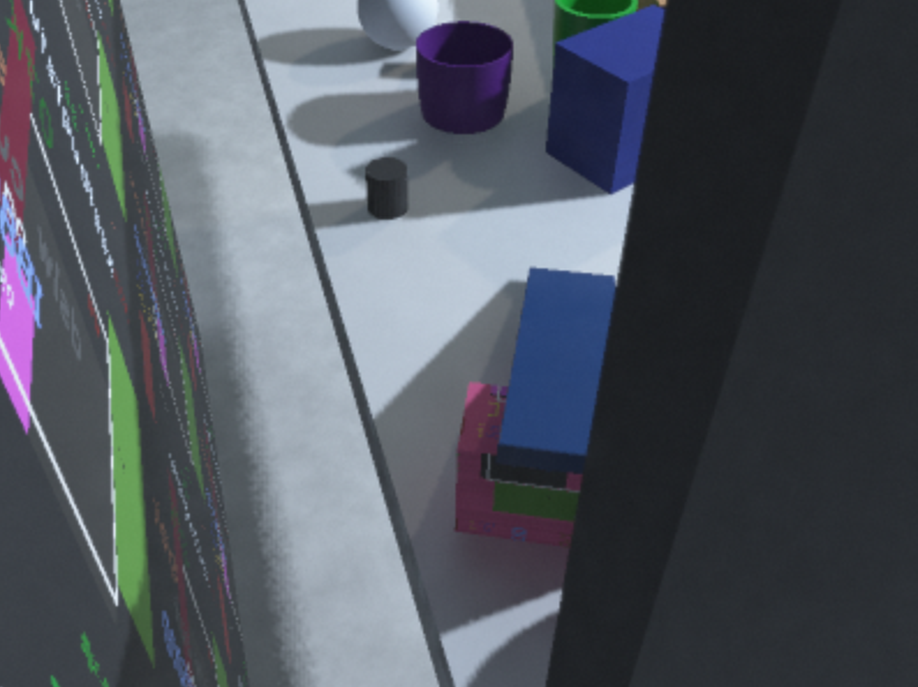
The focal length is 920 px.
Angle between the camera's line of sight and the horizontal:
45°
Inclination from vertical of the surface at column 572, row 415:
67°
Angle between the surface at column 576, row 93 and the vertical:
0°
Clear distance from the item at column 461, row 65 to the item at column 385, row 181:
7.6 centimeters
